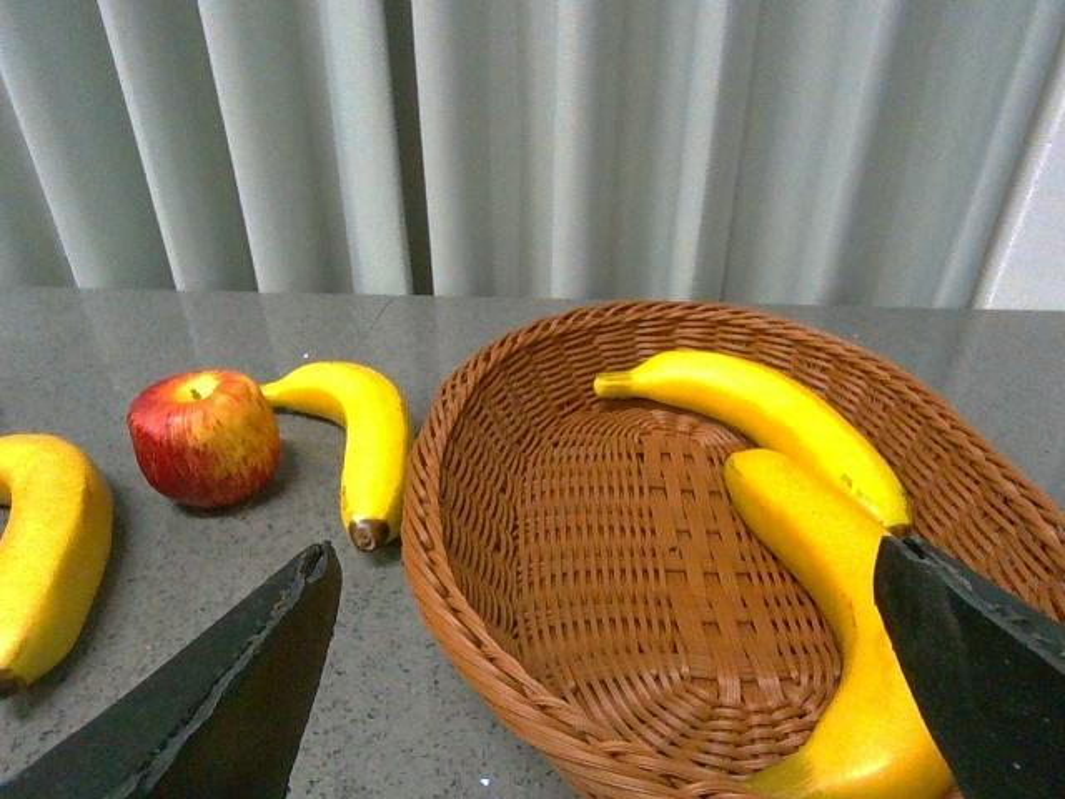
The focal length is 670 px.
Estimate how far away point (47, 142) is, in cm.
59.2
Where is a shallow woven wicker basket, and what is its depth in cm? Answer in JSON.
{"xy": [593, 583], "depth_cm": 29.8}
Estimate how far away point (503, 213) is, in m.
0.642
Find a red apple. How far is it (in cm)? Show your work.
Position in the image: (205, 436)
Opposite edges: (190, 373), (221, 506)
Span in pixels = √((221 − 190)² + (506 − 373)²) = 137 px
Physical span ≈ 7.3 cm
Distance from the camera = focal length × physical span ÷ span in pixels = 670 × 7.3 ÷ 137 = 35.7 cm
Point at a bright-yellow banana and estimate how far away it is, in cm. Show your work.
Position in the image: (741, 392)
Opposite edges: (643, 363), (898, 478)
Span in pixels = √((898 − 643)² + (478 − 363)²) = 280 px
Physical span ≈ 15.7 cm
Distance from the camera = focal length × physical span ÷ span in pixels = 670 × 15.7 ÷ 280 = 37.6 cm
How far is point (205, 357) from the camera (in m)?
0.522
